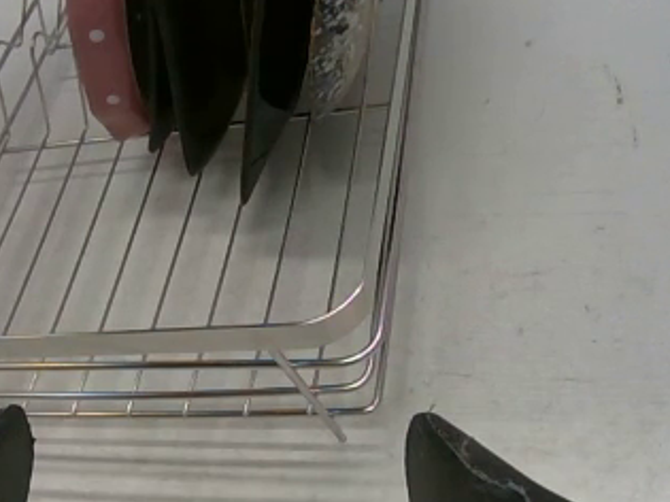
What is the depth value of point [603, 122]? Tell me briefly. Approximately 459 millimeters.
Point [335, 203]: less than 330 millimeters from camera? no
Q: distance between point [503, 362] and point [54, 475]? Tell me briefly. approx 222 millimeters
